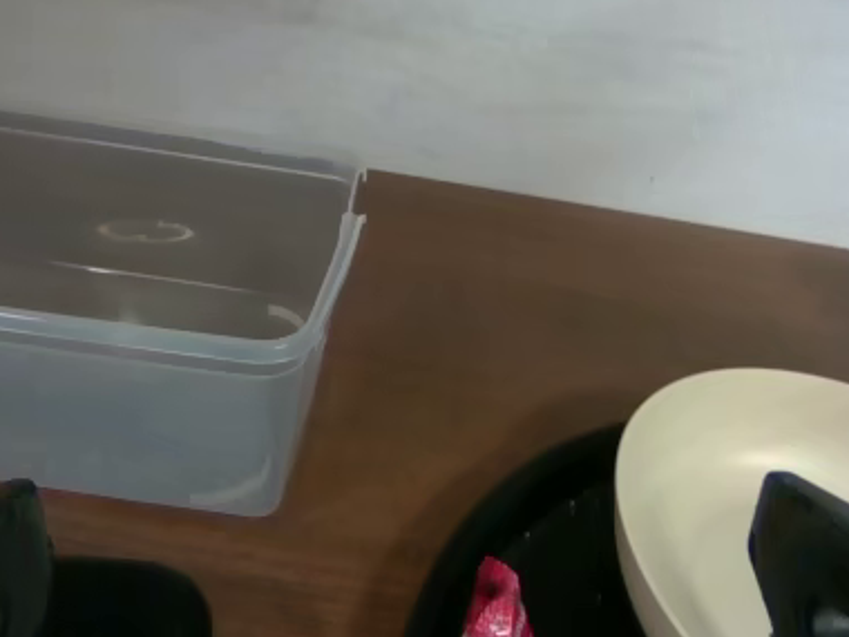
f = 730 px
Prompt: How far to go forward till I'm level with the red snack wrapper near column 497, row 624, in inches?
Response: 3.6in.

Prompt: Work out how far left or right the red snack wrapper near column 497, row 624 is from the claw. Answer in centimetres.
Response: 3.0cm to the right.

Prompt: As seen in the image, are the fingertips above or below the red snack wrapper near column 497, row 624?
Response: Above.

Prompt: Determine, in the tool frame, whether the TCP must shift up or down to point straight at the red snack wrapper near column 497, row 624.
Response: Down.

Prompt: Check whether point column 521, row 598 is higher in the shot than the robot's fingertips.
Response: No.

